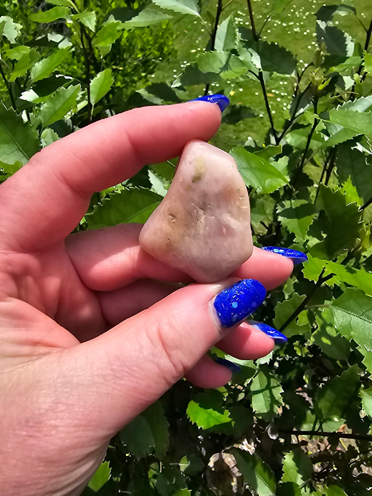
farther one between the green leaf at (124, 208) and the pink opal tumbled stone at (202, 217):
the green leaf
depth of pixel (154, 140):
19.0 centimetres
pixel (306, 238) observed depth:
22.3 centimetres
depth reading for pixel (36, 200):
18.4 centimetres
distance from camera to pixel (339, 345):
23.4 centimetres
